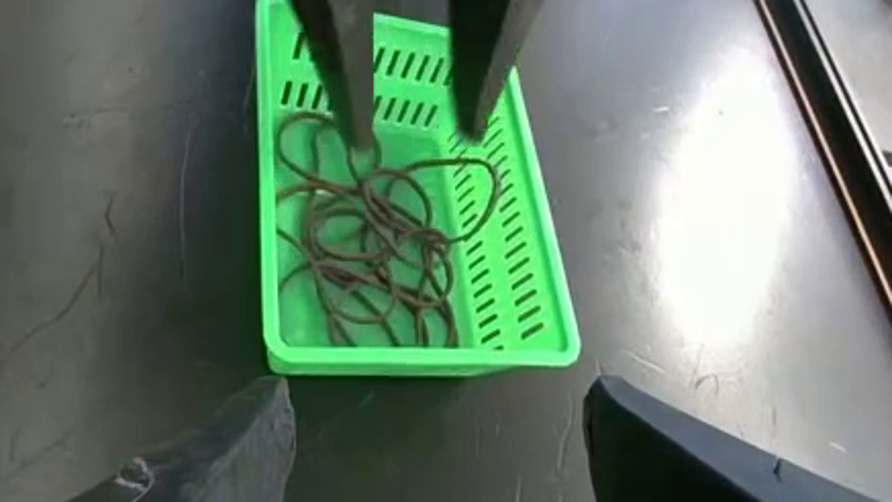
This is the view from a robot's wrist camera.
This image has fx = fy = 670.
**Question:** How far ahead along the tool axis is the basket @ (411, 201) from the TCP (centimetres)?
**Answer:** 21.1

